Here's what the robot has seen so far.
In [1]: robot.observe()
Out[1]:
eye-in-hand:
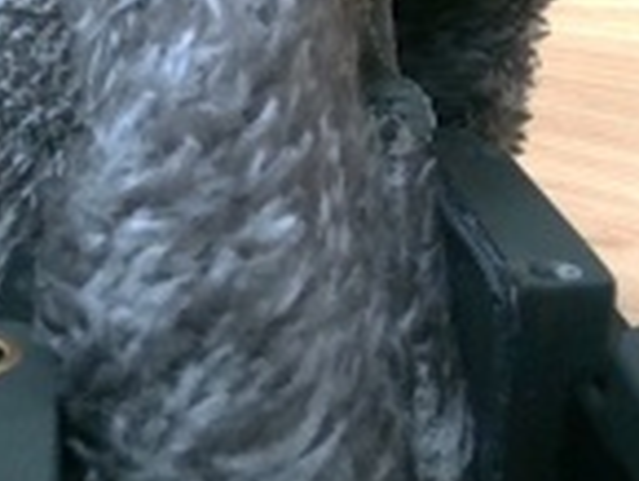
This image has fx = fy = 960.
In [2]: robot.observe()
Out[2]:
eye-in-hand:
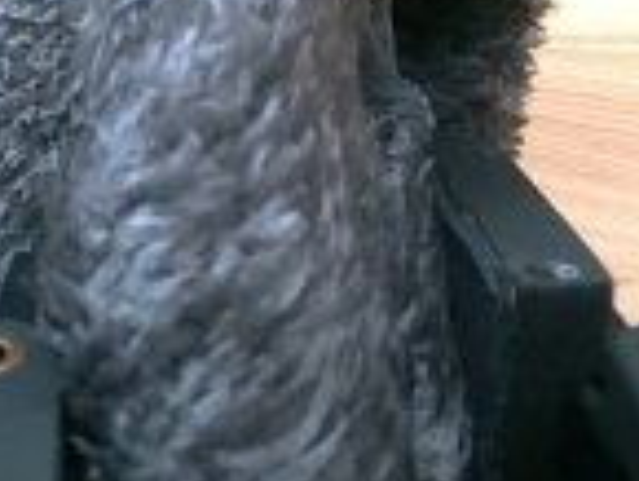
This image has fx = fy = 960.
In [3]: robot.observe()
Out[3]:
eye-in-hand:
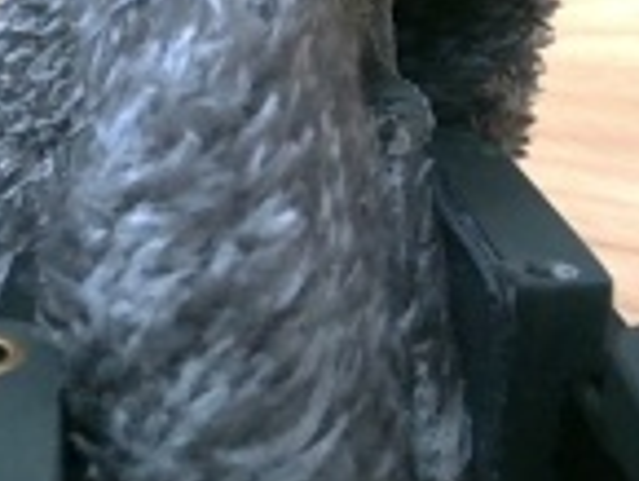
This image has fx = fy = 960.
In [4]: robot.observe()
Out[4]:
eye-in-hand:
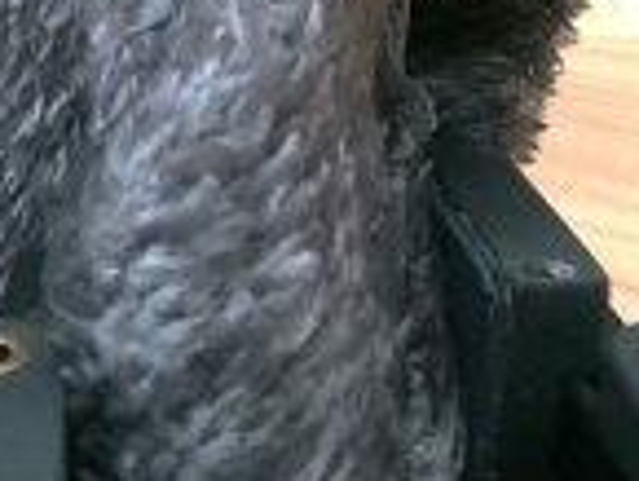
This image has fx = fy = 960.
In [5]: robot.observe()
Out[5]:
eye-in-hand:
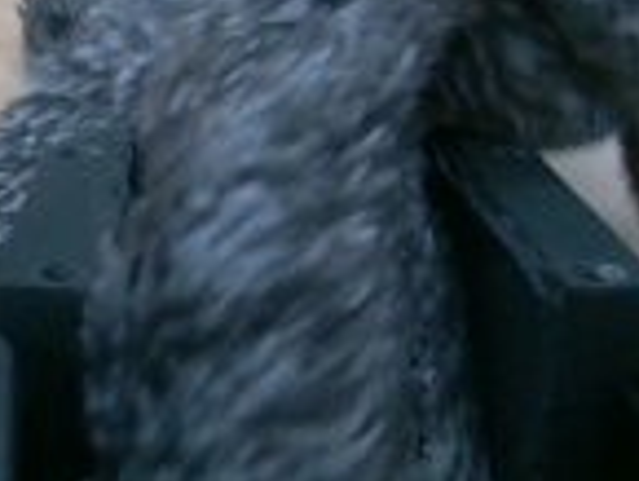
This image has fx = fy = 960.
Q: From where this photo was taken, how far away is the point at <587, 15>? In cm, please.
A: 8.6
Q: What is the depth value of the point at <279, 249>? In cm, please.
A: 7.1
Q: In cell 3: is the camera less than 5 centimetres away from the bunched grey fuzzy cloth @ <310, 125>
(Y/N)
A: N.
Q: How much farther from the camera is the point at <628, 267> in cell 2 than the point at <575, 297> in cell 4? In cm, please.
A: 14.9
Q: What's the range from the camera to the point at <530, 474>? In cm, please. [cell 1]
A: 8.2
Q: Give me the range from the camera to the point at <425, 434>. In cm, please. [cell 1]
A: 8.2
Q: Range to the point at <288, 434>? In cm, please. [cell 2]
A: 7.0
